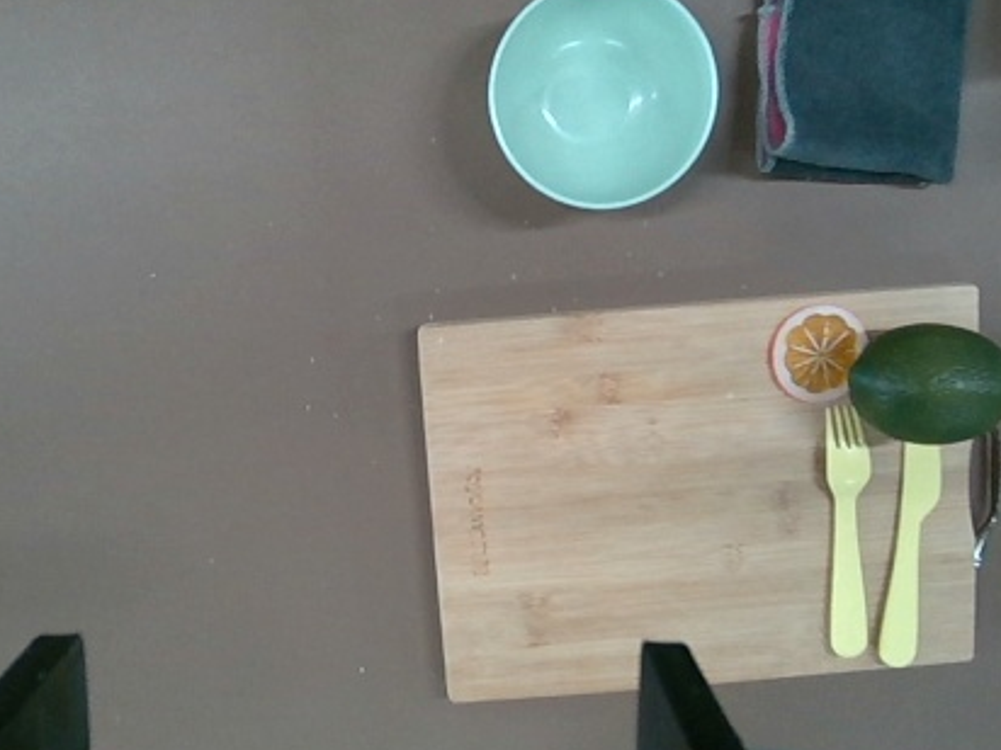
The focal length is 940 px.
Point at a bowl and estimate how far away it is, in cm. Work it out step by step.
Pixel: (603, 86)
Endpoints: (489, 92), (717, 92)
Apparent span = 717 - 489 = 228 px
Actual span ≈ 11.9 cm
Distance = focal length * actual span / apparent span = 940 * 11.9 / 228 = 49.1 cm
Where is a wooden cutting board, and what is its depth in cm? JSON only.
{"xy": [630, 489], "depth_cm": 56.1}
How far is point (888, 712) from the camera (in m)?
0.594
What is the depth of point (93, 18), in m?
0.534
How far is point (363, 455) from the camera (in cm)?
57.2
